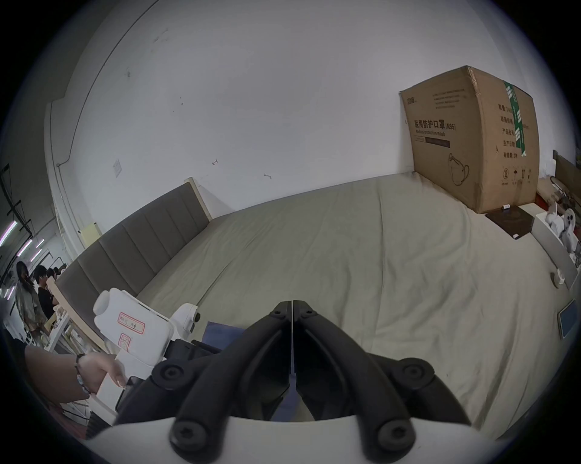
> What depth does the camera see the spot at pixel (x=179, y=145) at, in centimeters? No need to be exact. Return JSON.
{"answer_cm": 103}
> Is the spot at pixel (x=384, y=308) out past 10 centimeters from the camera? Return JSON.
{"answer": true}
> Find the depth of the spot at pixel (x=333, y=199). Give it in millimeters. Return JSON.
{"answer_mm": 810}
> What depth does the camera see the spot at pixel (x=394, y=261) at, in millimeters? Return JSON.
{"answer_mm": 360}
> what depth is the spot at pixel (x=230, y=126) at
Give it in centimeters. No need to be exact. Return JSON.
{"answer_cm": 93}
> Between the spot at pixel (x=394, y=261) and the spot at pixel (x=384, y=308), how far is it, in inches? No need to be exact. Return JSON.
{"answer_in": 5}
